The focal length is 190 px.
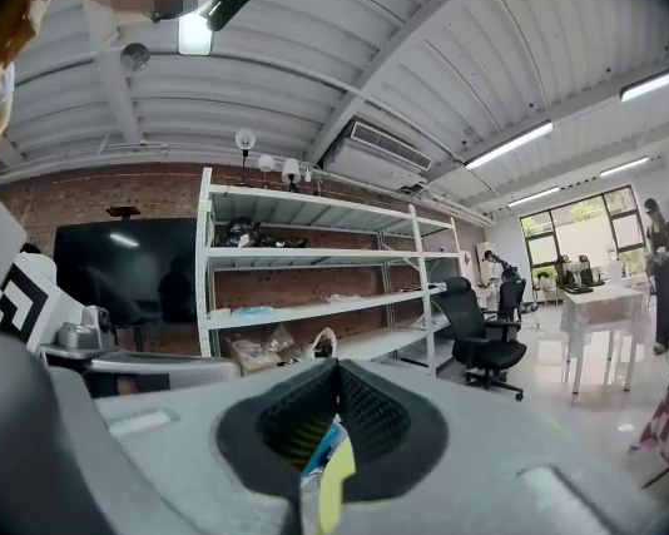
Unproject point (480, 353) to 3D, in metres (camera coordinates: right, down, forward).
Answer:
(1.234, 0.734, 1.283)

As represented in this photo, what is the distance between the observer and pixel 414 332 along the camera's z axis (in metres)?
1.91

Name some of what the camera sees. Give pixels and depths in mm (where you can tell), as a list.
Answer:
- table [601,311]
- office chair [487,328]: 1699 mm

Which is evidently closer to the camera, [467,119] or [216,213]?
[216,213]

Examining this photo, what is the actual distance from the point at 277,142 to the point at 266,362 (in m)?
2.27

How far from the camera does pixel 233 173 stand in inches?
68.88

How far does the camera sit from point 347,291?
7.304ft

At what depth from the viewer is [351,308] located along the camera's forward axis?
1.44m

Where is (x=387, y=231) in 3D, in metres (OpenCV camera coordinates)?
(0.752, -0.514, 2.587)

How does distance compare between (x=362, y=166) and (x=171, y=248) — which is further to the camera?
(x=362, y=166)

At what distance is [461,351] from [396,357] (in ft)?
3.42

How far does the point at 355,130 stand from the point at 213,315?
77.84 inches

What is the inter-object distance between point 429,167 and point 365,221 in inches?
49.56

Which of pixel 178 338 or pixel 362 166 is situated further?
pixel 362 166

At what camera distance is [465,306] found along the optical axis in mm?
1661

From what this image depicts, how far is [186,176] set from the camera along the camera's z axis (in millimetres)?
1498

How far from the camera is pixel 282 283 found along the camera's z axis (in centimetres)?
185.8

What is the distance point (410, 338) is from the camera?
5.700 feet
